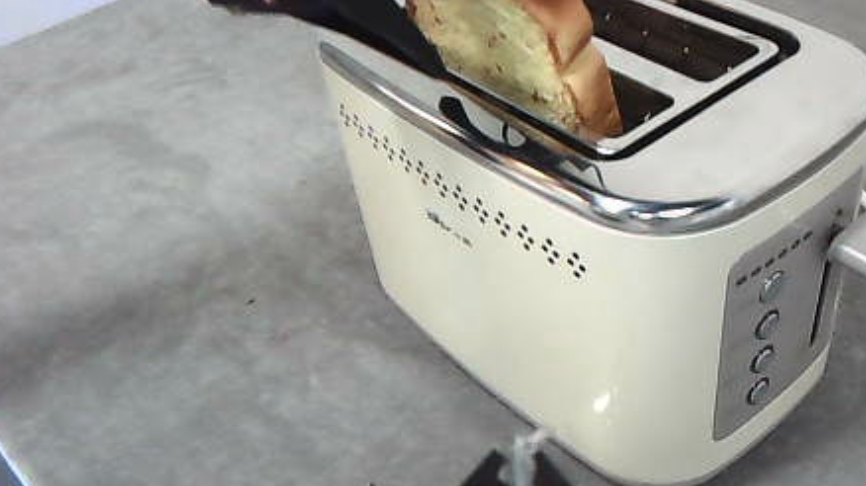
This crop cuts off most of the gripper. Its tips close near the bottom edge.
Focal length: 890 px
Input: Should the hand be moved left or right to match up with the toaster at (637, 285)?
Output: right
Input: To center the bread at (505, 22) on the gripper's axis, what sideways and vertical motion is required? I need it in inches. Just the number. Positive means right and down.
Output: (-0.3, -1.9)
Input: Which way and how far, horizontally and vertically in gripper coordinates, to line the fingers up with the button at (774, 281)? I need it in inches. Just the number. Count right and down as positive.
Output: (3.8, 1.8)
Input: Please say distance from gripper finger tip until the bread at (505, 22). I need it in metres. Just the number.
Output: 0.233
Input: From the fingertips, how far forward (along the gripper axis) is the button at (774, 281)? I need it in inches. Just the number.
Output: 8.2
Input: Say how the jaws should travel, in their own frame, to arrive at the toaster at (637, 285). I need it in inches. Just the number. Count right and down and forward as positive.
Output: (1.6, 1.6, 7.3)
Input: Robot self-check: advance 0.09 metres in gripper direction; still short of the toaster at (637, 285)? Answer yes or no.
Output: yes
